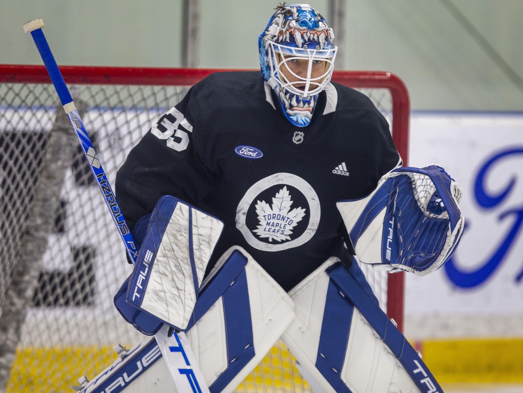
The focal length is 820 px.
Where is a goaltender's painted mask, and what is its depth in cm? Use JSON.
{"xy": [292, 49], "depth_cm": 234.0}
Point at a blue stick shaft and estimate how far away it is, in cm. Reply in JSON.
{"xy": [86, 143], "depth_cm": 238.7}
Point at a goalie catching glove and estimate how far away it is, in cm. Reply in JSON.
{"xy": [407, 220], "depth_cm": 244.1}
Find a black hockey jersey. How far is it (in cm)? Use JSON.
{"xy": [262, 168], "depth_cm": 241.2}
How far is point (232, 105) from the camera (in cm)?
239.0
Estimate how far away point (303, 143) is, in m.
2.415
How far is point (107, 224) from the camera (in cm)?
319.3
